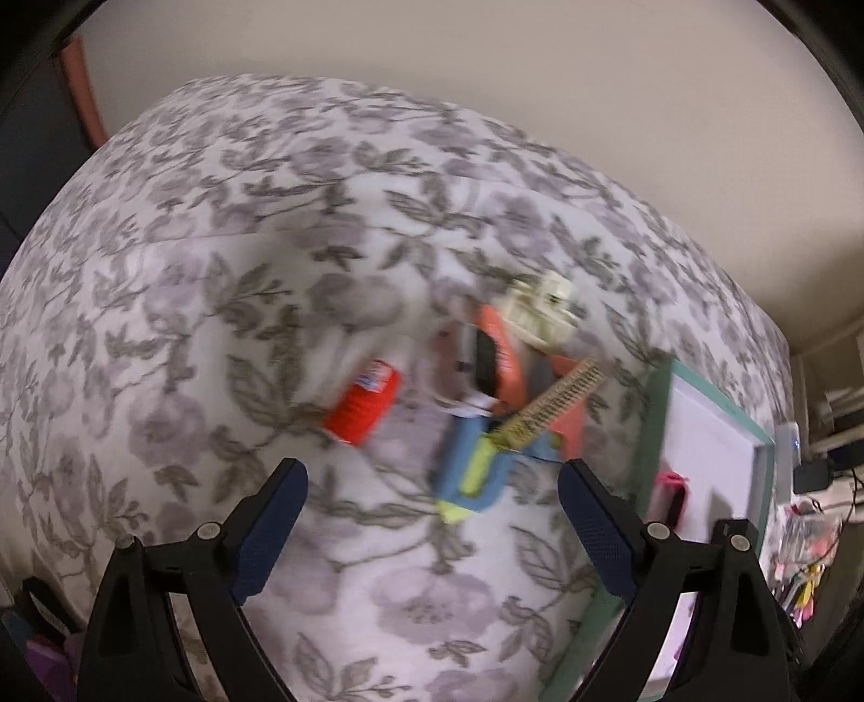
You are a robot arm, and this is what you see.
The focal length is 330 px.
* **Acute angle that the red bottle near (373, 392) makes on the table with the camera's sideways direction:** 56°
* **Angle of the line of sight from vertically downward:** 23°
